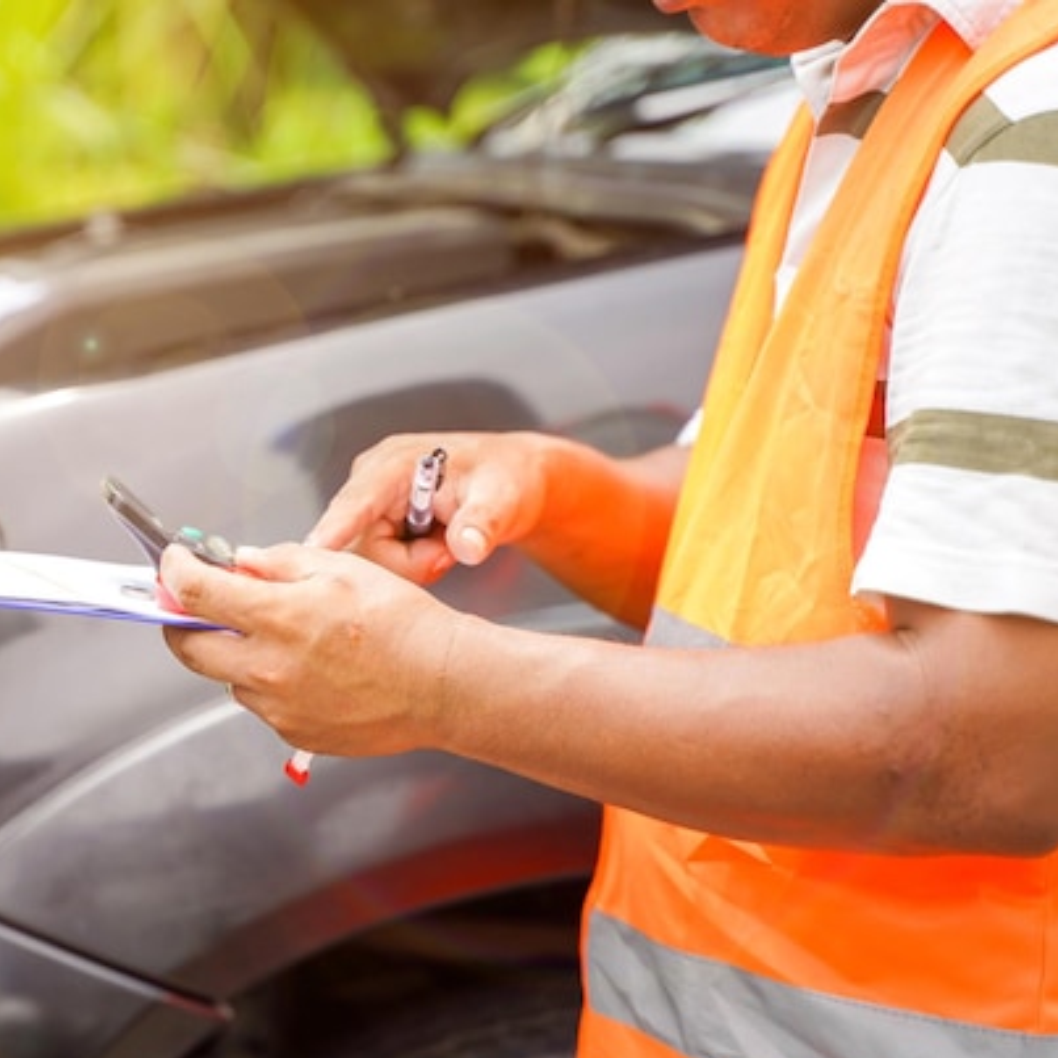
Give the depth of the smartphone relative to the camera. Use feet. Tell me briefly.
=> The smartphone sits 4.2 feet from the camera.
Give the depth of the clipboard relative to the camera. Use feet. Tell me briefly.
=> The clipboard sits 4.2 feet from the camera.
